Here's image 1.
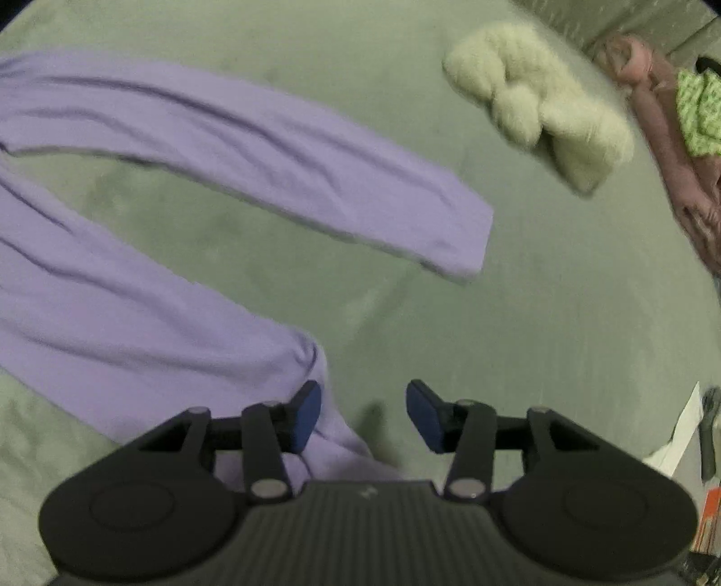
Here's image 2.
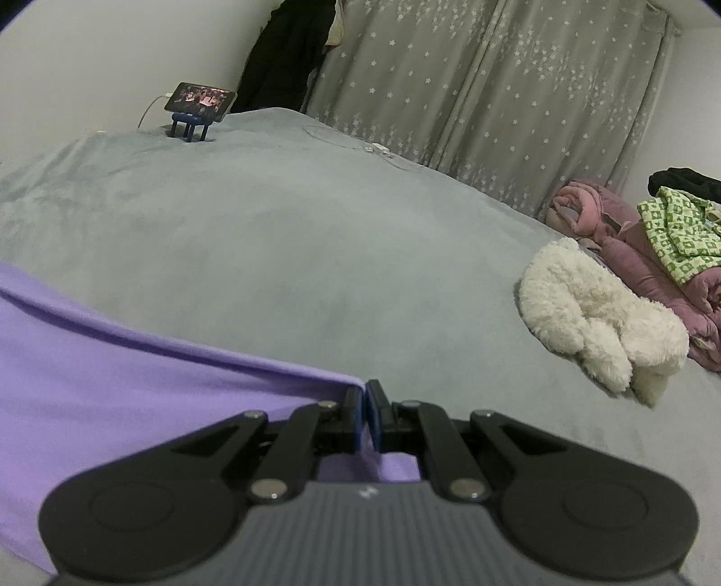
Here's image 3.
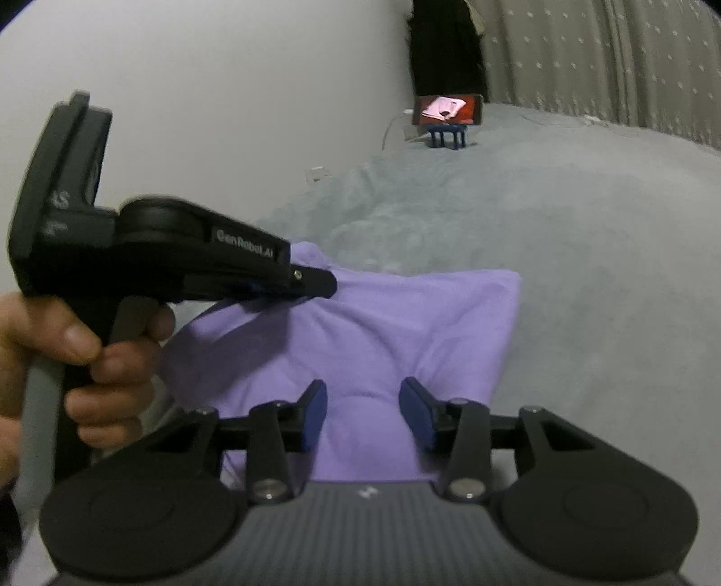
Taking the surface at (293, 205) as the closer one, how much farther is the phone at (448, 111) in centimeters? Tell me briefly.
Something like 20.3 cm.

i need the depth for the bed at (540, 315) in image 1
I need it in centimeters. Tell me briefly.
Roughly 27.5 cm.

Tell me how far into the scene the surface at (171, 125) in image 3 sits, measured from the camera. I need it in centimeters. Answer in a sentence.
The surface at (171, 125) in image 3 sits about 75.0 cm away.

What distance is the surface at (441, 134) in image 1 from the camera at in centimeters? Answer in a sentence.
It's roughly 29.3 cm from the lens.

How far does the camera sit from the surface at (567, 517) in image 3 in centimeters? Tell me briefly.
4.3 cm.

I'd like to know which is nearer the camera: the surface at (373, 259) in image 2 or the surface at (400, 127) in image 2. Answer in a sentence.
It looks like the surface at (373, 259) in image 2 is nearer.

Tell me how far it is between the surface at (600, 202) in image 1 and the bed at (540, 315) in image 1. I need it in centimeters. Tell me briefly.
Looks like 27.8 cm.

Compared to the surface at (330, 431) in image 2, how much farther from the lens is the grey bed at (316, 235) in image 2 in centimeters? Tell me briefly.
By about 26.6 cm.

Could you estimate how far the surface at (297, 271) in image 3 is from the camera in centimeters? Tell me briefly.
About 18.7 cm.

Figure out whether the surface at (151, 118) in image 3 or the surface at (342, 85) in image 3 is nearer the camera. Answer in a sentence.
The surface at (151, 118) in image 3 is nearer.

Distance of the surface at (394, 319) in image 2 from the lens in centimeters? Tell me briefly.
Depth: 27.6 cm.

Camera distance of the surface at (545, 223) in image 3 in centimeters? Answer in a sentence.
That's 28.6 cm.

